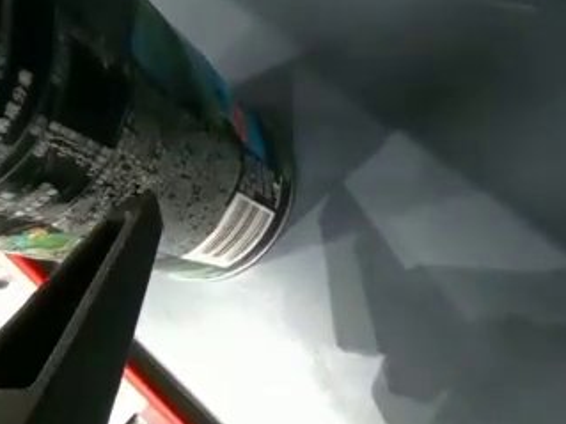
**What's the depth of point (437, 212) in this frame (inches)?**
8 inches, roughly.

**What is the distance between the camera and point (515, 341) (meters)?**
It's 0.19 meters away.

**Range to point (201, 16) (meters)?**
Around 0.24 meters.

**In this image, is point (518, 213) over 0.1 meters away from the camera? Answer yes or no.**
Yes.

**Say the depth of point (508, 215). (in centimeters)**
The depth is 19 centimeters.

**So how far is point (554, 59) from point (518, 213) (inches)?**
Roughly 2 inches in a straight line.

